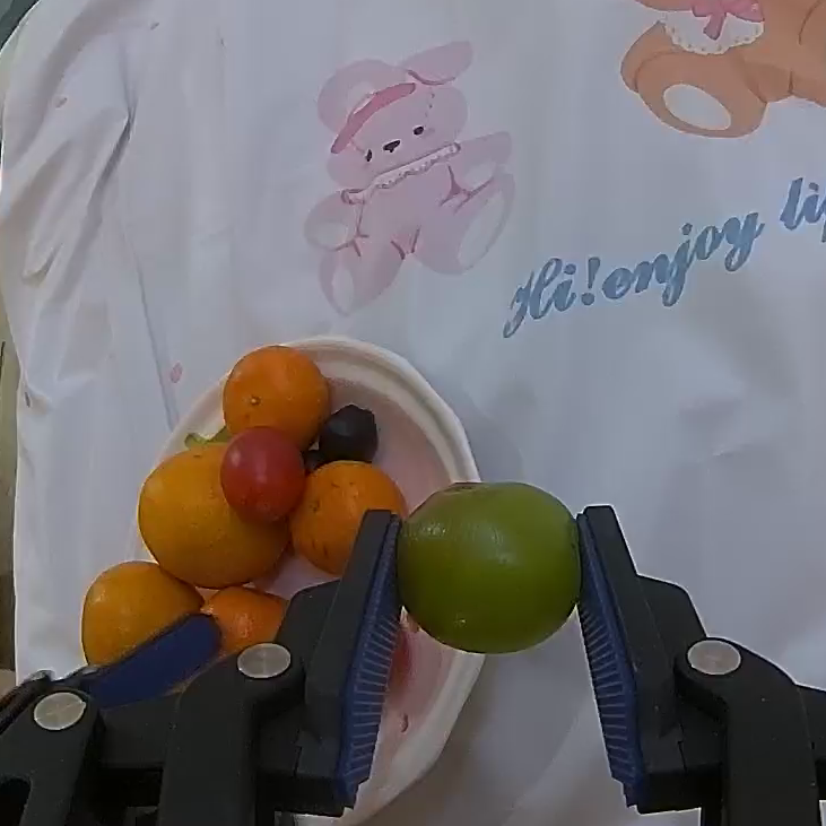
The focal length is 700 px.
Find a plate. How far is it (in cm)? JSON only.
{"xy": [425, 450], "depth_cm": 24.9}
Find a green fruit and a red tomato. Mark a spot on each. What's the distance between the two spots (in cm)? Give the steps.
Green fruit: pixel (488, 557), depth ≈ 10.6 cm
Red tomato: pixel (262, 466), depth ≈ 23.1 cm
Difference in the image plane ≈ 7.9 cm
Depth difference = 23.1 - 10.6 = 12.5 cm
Total distance = √(difference in the image plane² + depth difference²) = √(7.9² + 12.5²) = 14.8 cm
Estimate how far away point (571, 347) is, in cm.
23.3
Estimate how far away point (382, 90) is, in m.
0.339
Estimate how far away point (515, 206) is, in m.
0.268
